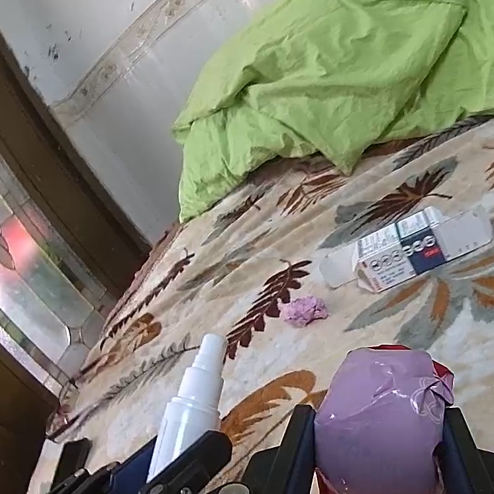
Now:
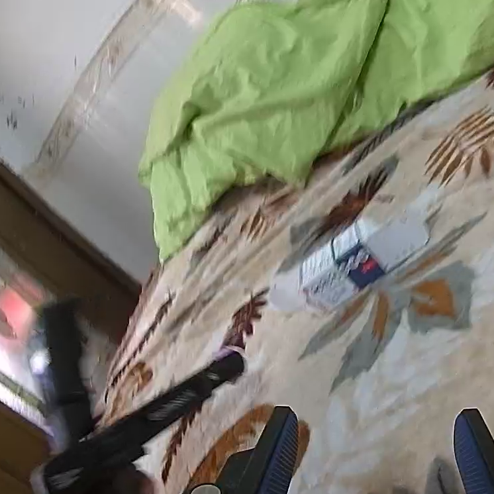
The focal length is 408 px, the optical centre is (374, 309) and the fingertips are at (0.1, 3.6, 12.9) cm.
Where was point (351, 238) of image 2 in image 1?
[420, 223]
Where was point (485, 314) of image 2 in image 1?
out of view
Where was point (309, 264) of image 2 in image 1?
[370, 240]
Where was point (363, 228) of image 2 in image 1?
[432, 216]
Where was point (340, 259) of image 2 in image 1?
[405, 240]
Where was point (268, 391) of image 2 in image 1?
[306, 358]
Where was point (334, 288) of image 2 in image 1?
[393, 268]
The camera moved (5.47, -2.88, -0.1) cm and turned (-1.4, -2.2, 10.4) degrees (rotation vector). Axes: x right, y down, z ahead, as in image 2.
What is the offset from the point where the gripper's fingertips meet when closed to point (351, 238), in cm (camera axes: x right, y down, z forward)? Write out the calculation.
Same point in image 1: (420, 223)
Lens distortion: small
Corrected for the turn = (420, 223) rotated by (1.4, 2.2, -10.4) degrees = (419, 204)
Disparity in x = 419 - 351 = 68 px
Pixels from centre = 419 - 374 = 45 px
Depth = (focal length * move right - pixels from centre * move ahead) / disparity = (408 * 5.47 - 45 * (-0.1)) / 68 = (2231.76 - (-4.5)) / 68 = 2236.26 / 68 = 32.9 cm
Right of the camera = (x - centre x) * depth / focal length = (351 - 374) * 32.9 / 408 = -1.9 cm
Down from the camera = (y - centre y) * depth / focal length = (238 - 309) * 32.9 / 408 = -5.7 cm
From the fingertips = (right, down, depth) - fingertips = (-1.9, -5.7, 32.9) - (0.1, 3.6, 12.9) = (-2.0, -9.3, 20.0) cm
Between the fingers? no
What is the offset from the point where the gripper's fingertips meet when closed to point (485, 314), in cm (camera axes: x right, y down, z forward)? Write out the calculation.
Same point in image 1: out of view, so can't triangulate
Depth by eye: about 24.1 cm
Right of the camera = (x - centre x) * depth / focal length = (485 - 374) * 24.1 / 408 = 6.6 cm
Down from the camera = (y - centre y) * depth / focal length = (314 - 309) * 24.1 / 408 = 0.3 cm
From the fingertips = (right, down, depth) - fingertips = (6.6, 0.3, 24.1) - (0.1, 3.6, 12.9) = (6.5, -3.3, 11.2) cm
Between the fingers? no
